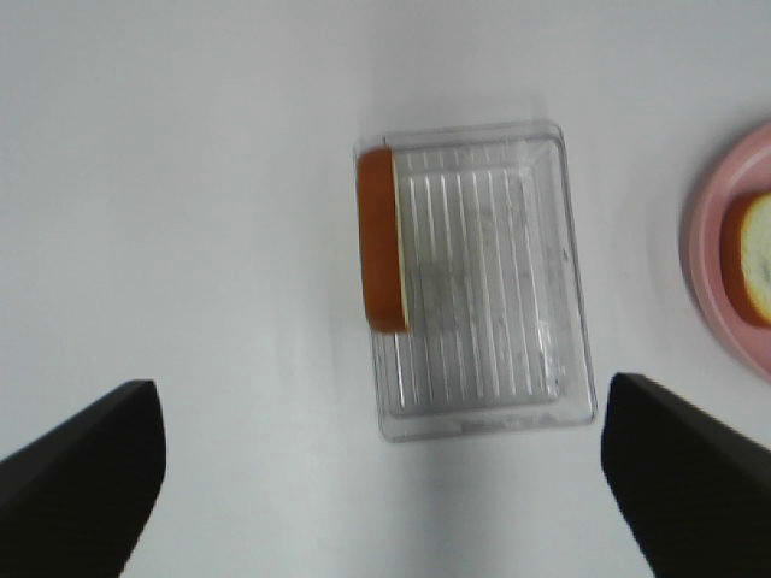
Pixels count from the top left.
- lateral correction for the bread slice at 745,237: right 24.2 centimeters
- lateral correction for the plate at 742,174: right 25.4 centimeters
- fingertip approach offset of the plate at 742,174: 30.7 centimeters
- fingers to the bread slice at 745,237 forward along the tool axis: 27.0 centimeters
